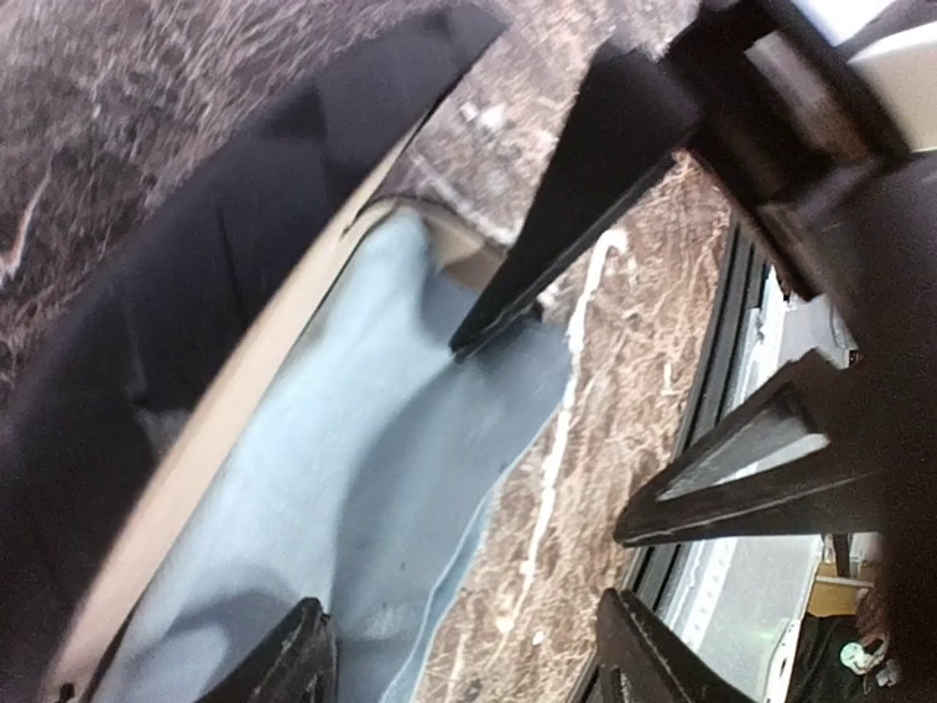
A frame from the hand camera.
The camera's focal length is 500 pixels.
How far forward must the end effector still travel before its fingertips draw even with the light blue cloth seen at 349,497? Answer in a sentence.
The forward distance from the fingertips along the gripper's axis to the light blue cloth seen at 349,497 is 2.5 cm.
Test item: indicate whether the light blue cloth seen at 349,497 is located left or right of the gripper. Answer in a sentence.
To center on the light blue cloth seen at 349,497, the arm must translate left.
